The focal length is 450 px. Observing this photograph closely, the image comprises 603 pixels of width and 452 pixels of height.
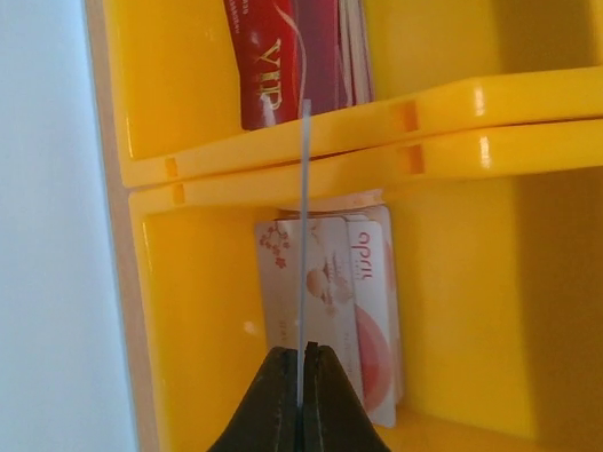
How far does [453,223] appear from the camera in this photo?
17.4 cm

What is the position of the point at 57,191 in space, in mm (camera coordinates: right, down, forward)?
(-187, -26, 340)

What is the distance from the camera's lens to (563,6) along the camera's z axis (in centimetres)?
14.1

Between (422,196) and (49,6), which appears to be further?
(49,6)

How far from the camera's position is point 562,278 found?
0.501 feet

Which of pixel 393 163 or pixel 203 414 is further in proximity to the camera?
pixel 203 414

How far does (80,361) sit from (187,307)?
8.70 inches

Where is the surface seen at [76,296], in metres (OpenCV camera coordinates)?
(-0.177, 0.056, 0.351)

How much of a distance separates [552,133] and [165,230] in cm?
13.9

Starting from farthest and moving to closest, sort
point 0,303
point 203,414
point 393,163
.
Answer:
point 0,303 > point 203,414 > point 393,163

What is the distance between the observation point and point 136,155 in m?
0.172

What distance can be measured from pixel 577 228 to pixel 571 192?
0.039 feet

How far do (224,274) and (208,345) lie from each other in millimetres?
31

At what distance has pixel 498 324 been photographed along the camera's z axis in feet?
0.553

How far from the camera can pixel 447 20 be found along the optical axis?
0.538ft

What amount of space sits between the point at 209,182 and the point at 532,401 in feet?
0.457

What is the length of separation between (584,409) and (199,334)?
0.146 m

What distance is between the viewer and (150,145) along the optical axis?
17.5 centimetres

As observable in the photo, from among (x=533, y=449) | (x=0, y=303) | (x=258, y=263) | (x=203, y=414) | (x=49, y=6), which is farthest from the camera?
(x=49, y=6)

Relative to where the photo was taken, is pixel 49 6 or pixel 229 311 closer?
pixel 229 311

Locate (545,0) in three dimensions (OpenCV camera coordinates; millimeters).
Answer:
(80, -74, 144)

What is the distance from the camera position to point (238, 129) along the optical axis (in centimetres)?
20.7

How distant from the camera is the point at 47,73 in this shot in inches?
13.16
